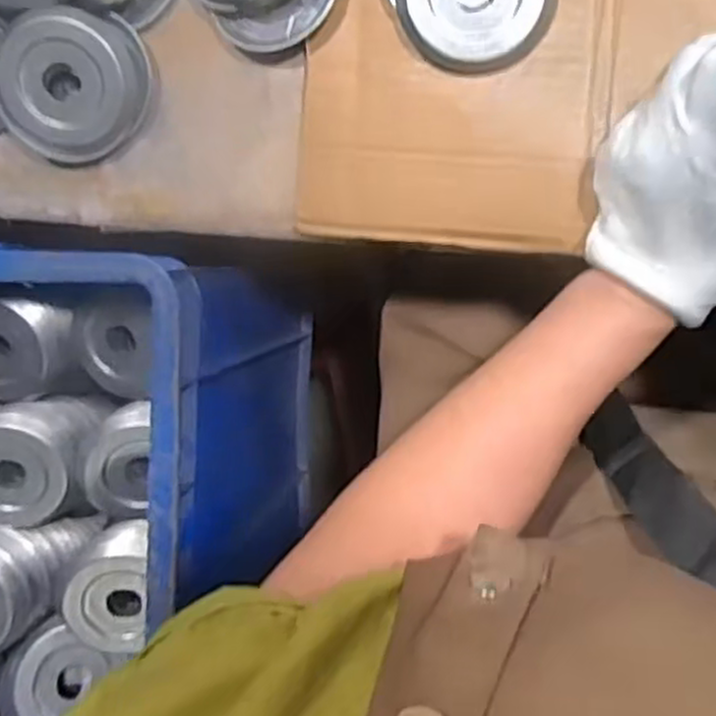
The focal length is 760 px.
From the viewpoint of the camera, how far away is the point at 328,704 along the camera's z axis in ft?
0.86

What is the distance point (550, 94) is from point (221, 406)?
1.077ft

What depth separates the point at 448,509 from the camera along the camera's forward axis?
360 millimetres

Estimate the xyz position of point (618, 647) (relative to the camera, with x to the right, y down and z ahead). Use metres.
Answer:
(0.086, 0.090, 0.261)

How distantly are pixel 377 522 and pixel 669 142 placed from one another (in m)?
0.21

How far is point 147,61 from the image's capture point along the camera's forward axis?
460 millimetres

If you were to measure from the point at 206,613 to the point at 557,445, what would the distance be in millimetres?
172

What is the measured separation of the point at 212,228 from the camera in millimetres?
465

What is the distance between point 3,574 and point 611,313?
449 millimetres

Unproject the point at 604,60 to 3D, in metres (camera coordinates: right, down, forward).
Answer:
(0.136, -0.165, 0.387)

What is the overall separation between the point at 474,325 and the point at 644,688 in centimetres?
34.5

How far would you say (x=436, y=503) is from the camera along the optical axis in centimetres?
36.0

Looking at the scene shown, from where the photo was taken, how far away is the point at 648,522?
1.222 ft

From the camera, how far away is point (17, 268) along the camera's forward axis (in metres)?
0.46

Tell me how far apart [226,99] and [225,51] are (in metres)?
0.03

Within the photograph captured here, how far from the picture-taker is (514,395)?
37.0 centimetres

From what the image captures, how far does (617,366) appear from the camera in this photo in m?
0.37

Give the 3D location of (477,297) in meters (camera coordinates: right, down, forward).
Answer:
(0.095, -0.052, 0.581)

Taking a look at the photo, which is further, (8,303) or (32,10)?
(8,303)
